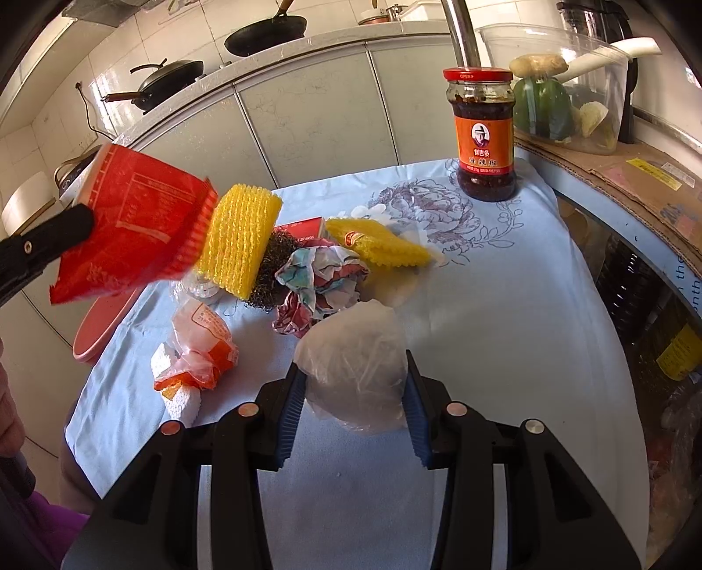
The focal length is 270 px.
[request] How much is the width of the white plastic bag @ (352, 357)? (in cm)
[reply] about 4.0 centimeters
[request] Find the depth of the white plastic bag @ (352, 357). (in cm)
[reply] about 10.0 centimeters
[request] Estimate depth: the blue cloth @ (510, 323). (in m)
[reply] about 0.149 meters
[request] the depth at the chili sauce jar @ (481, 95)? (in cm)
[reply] about 16.5 centimeters
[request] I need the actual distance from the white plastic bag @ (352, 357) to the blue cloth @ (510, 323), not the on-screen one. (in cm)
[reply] about 11.1 centimeters
